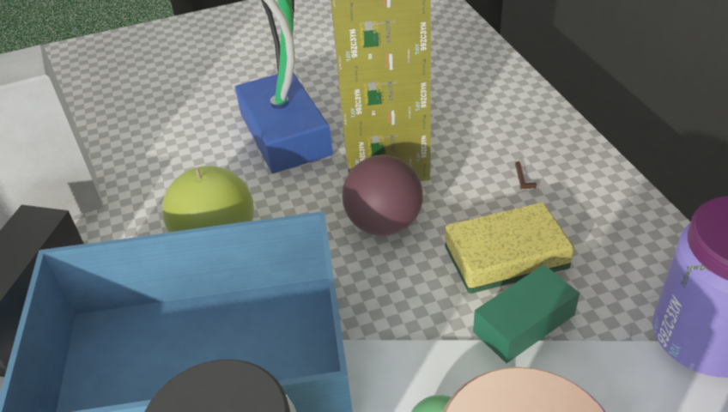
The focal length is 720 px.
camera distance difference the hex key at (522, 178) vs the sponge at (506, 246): 3.4 inches
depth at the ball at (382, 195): 22.0 inches
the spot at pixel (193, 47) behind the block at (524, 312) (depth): 13.8 inches
